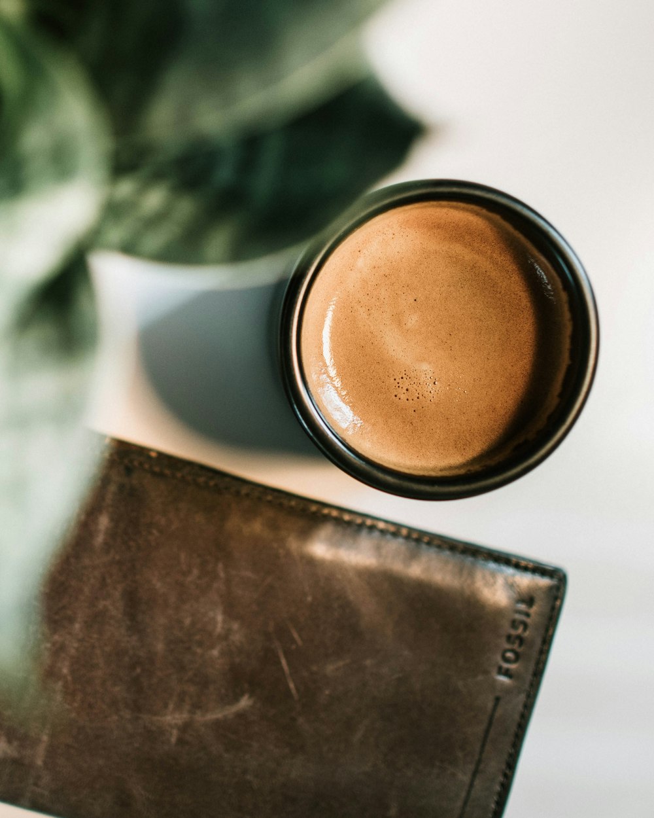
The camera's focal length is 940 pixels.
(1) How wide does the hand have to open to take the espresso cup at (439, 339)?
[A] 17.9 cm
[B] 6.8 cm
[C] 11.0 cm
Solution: B
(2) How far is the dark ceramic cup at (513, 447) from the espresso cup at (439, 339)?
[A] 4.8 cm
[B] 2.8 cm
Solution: B
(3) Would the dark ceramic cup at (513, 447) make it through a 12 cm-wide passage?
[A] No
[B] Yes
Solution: B
